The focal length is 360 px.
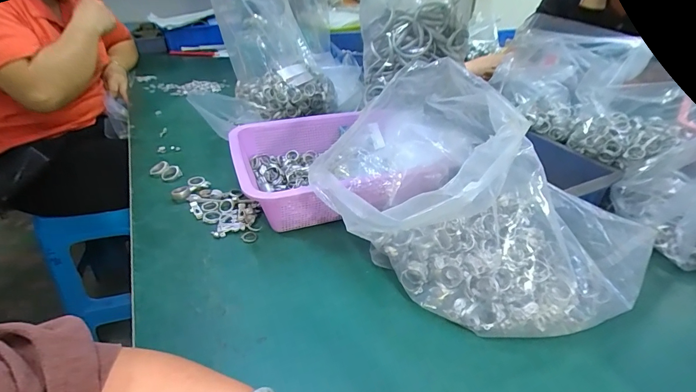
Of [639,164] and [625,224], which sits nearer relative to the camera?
[625,224]

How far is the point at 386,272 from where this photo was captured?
41.9cm

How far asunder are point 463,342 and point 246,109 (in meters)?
0.554

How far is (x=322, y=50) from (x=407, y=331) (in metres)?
0.936

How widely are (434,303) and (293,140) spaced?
343 mm

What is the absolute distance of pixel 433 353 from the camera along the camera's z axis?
33.8cm

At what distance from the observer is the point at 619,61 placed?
22.06 inches

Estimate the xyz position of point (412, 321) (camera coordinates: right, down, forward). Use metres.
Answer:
(0.066, 0.127, 0.362)

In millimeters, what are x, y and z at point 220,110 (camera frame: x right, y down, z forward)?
(-239, -161, 671)

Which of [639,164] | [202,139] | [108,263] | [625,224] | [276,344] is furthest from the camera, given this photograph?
[108,263]

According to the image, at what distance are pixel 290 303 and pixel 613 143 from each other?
0.480 meters

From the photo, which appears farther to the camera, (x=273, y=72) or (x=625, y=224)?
(x=273, y=72)

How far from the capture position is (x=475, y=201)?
11.18 inches

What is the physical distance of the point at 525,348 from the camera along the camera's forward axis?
1.113ft

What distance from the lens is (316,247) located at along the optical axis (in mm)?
452

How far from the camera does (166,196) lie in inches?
20.58

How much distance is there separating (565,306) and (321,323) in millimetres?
241

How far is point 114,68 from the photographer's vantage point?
85.5 cm

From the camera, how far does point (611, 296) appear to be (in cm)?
37.3

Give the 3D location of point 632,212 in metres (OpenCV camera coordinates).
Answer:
(0.384, 0.022, 0.482)

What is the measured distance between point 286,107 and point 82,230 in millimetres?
637

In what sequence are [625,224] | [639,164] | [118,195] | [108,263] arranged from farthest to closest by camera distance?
1. [108,263]
2. [118,195]
3. [639,164]
4. [625,224]

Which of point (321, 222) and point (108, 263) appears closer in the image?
point (321, 222)
